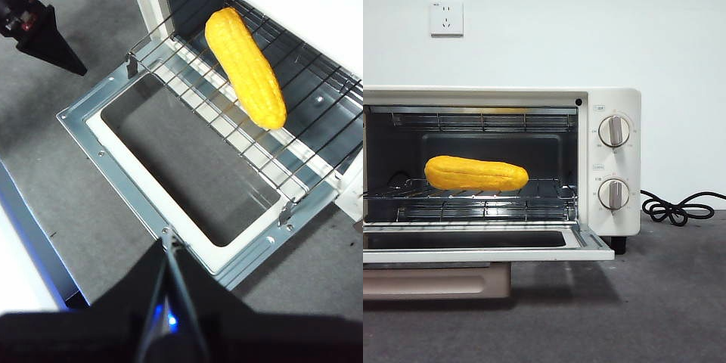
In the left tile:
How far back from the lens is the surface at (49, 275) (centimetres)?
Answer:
39.5 centimetres
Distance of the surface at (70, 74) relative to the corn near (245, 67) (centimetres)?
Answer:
27.3 centimetres
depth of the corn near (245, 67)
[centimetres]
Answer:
33.8 centimetres
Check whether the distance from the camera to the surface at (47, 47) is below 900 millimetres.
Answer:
yes
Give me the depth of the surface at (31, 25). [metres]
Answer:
0.375 metres
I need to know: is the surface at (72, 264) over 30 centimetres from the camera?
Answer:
yes
